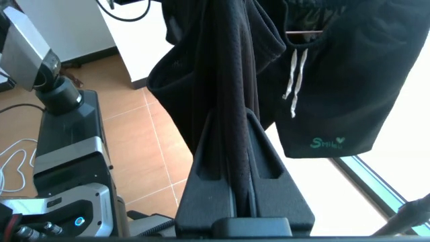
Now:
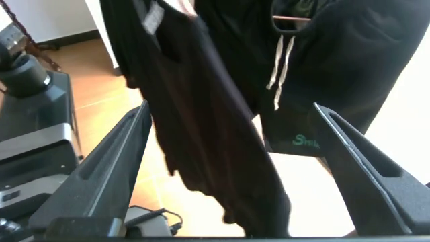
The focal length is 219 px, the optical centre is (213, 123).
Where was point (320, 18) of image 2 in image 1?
[330, 29]
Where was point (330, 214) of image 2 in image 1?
[352, 219]
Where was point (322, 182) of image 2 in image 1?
[342, 187]
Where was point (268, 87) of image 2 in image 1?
[284, 97]
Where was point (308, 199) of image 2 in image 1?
[329, 204]
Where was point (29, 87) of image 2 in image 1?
[65, 105]
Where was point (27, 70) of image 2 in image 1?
[63, 90]
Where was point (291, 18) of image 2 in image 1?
[301, 32]
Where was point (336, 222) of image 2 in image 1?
[360, 228]
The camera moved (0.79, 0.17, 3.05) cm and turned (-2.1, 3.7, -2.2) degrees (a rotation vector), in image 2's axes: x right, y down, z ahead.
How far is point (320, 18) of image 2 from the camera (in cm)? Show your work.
Same point in image 1: (330, 29)
Lens distortion: small
Corrected for the turn = (330, 29) rotated by (2.1, -3.7, 2.2) degrees = (318, 27)
Disparity in y = 27 - 18 = 9 px, too small to triangulate
Estimated depth ~ 38.9 cm
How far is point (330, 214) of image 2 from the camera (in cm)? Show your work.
Same point in image 1: (352, 219)
Lens distortion: small
Corrected for the turn = (352, 219) rotated by (2.1, -3.7, 2.2) degrees = (328, 211)
Disparity in y = 211 - 214 = -3 px, too small to triangulate
Estimated depth ~ 107.1 cm
